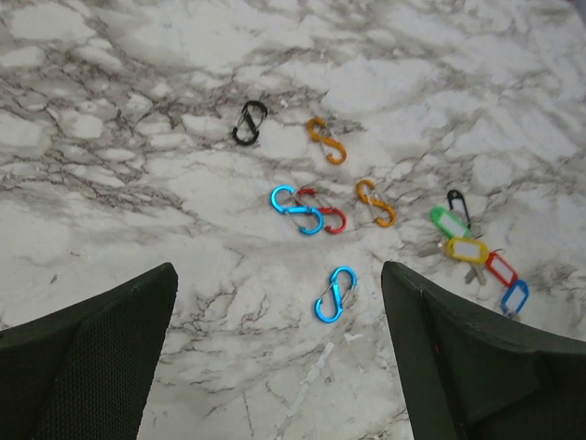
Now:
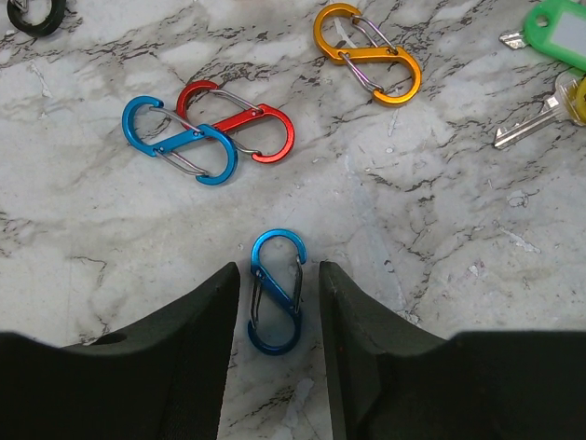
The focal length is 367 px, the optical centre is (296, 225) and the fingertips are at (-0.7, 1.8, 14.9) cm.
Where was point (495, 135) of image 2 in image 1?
[419, 251]
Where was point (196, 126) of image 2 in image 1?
[308, 206]
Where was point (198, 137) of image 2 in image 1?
[306, 211]
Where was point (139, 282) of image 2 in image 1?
[259, 270]
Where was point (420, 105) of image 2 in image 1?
[392, 230]
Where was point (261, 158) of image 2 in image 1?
[330, 230]
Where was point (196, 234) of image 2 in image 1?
[292, 254]
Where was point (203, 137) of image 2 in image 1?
[308, 212]
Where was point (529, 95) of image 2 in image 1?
[431, 240]
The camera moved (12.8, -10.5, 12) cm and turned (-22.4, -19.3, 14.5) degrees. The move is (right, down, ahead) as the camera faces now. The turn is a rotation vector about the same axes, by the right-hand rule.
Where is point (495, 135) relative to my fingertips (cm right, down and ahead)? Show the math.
Match in image 1: (419, 251)
Lens distortion: small
With the camera's turn undone = (419, 251) rotated by (22.4, 19.3, -14.5) degrees = (581, 31)
Parallax in y = 31 − 135 = -104 px
Pixels from centre = 31 − 225 = -194 px
Depth = (focal length × move down − pixels from centre × move ahead) / parallax = (367 × (-10.5) − (-194) × 12) / (-104) = (-3853.5 − (-2328)) / (-104) = -1525.5 / (-104) = 14.7 cm
Right of the camera = (x − centre x) × depth / focal length = (495 − 296) × 14.7 / 367 = 8.0 cm
Down from the camera = (y − centre y) × depth / focal length = (135 − 225) × 14.7 / 367 = -3.6 cm
Offset = (right, down, depth) − fingertips = (8.0, -3.6, 14.7) − (-0.7, 1.8, 14.9) = (8.7, -5.4, -0.2) cm
Is that point where the fingertips would close? no
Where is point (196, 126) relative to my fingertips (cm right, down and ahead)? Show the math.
Match in image 1: (308, 206)
Lens distortion: small
With the camera's turn undone = (308, 206) rotated by (22.4, 19.3, -14.5) degrees = (420, 23)
Parallax in x = 420 − 196 = 224 px
Pixels from centre = 420 − 296 = 124 px
Depth = (focal length × move right − pixels from centre × move ahead) / parallax = (367 × 12.8 − 124 × 12) / 224 = (4697.6 − 1488) / 224 = 3209.6 / 224 = 14.3 cm
Right of the camera = (x − centre x) × depth / focal length = (196 − 296) × 14.3 / 367 = -3.9 cm
Down from the camera = (y − centre y) × depth / focal length = (126 − 225) × 14.3 / 367 = -3.9 cm
Offset = (right, down, depth) − fingertips = (-3.9, -3.9, 14.3) − (-0.7, 1.8, 14.9) = (-3.2, -5.7, -0.6) cm
Is that point where the fingertips would close? no
